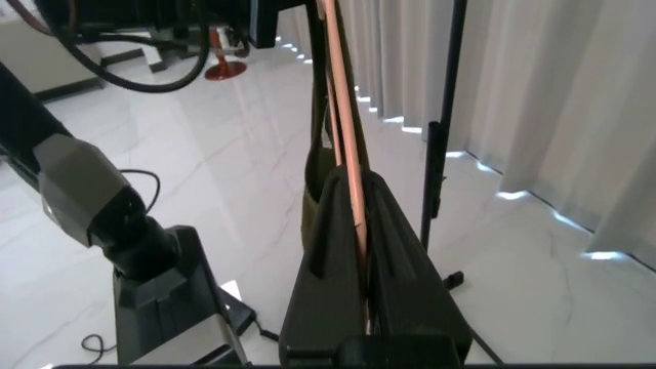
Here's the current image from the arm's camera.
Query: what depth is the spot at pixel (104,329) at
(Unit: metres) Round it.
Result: The depth is 1.2m.
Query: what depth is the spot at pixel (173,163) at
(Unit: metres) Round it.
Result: The depth is 2.1m.
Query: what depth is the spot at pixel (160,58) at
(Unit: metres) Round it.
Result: The depth is 3.4m.
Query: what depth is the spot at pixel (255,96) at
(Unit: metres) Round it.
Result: The depth is 2.5m.
